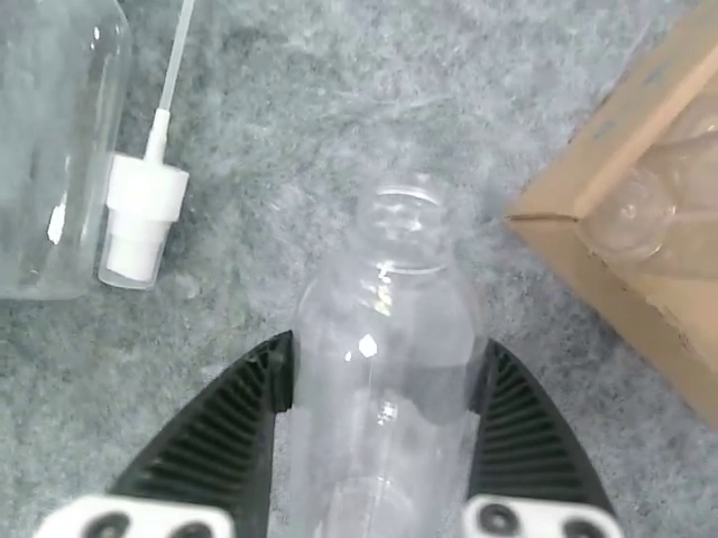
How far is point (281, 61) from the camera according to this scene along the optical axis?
0.586 feet

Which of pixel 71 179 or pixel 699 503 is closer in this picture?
pixel 71 179

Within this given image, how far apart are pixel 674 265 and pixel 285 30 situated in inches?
6.70

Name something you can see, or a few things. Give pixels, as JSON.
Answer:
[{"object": "uncapped clear bottle", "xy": [387, 325]}]

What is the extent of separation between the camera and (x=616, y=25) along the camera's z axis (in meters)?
0.19

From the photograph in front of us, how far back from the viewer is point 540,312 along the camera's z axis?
19.5 centimetres

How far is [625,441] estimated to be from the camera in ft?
0.66

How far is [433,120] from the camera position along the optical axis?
186 mm

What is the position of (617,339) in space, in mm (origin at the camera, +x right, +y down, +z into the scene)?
(97, 27, 198)

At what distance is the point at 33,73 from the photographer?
158 mm

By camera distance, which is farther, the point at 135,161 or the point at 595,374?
the point at 595,374

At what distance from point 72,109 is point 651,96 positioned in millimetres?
180

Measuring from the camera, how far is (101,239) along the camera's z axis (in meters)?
0.16

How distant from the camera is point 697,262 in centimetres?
19.8

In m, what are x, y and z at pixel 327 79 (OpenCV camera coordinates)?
(-0.015, -0.068, 0.181)

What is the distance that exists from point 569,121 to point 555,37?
0.03 meters

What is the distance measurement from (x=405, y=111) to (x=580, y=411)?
13.4 cm
